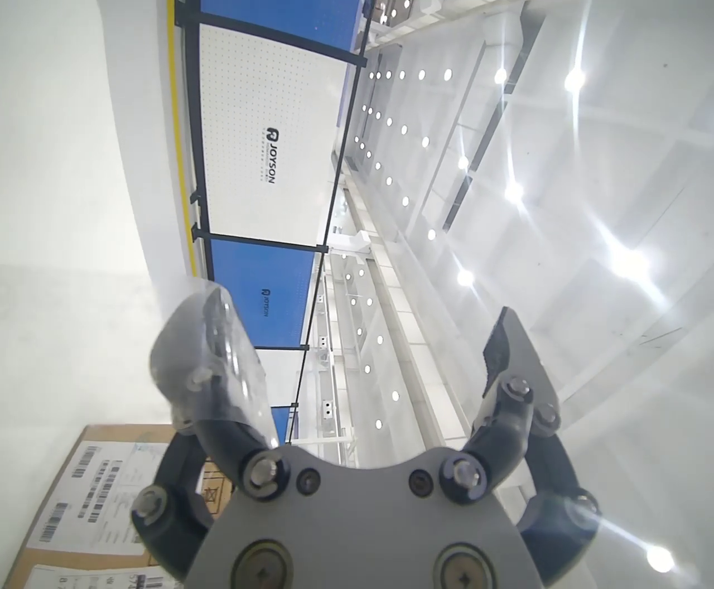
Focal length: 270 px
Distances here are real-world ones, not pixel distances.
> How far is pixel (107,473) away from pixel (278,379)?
approximately 12.1 feet
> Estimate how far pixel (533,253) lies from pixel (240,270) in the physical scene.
approximately 14.6 feet
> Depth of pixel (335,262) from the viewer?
approximately 28.9 feet
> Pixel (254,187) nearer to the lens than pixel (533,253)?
yes
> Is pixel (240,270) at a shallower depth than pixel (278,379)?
yes
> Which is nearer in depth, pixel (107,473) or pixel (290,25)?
pixel (107,473)
